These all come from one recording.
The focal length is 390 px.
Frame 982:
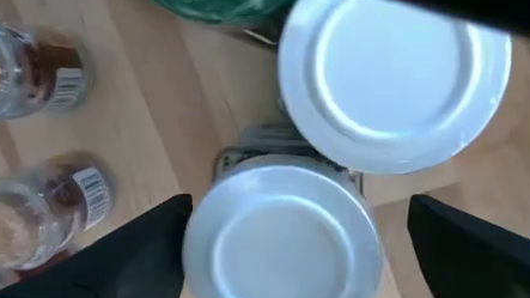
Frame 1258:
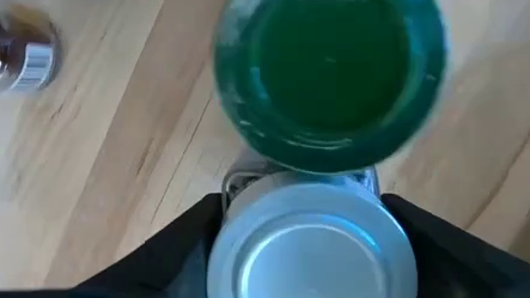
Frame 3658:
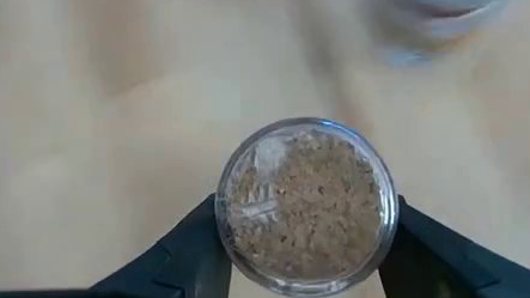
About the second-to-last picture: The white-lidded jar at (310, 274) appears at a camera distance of 7.7 centimeters.
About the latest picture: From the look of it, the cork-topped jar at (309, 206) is 7.8 centimeters from the camera.
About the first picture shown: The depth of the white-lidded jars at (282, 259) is 8.6 centimeters.
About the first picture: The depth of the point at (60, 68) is 16.8 centimeters.
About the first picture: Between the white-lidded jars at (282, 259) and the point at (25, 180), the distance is 12.5 centimeters.
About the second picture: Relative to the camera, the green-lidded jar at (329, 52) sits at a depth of 7.5 centimeters.
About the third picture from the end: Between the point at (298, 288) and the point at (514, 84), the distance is 14.9 centimeters.
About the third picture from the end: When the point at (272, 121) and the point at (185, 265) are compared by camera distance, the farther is the point at (272, 121).
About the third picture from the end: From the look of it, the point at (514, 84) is 17.3 centimeters from the camera.
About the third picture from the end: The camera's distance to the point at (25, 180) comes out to 15.8 centimeters.
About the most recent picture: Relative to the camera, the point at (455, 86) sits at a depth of 13.7 centimeters.
